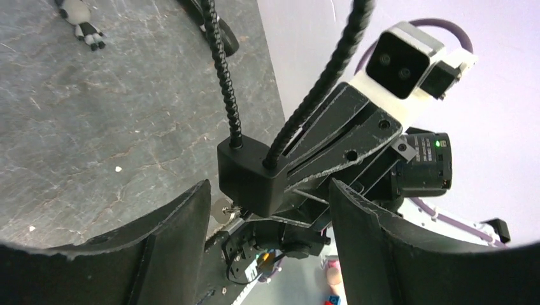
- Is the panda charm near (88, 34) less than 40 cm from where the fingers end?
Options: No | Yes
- Yes
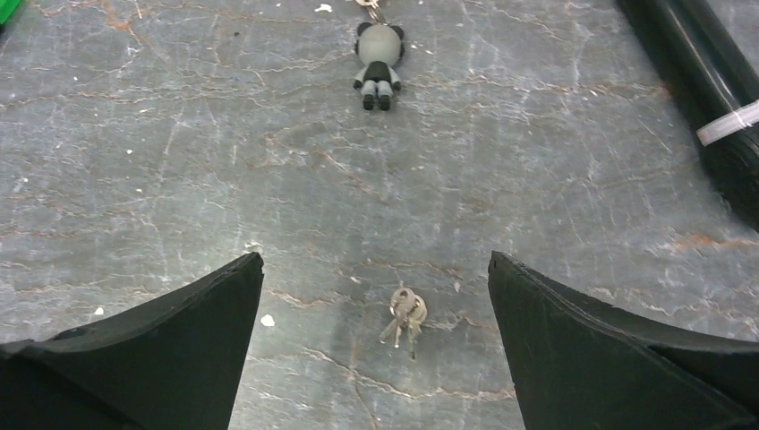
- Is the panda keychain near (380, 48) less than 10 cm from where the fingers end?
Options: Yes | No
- No
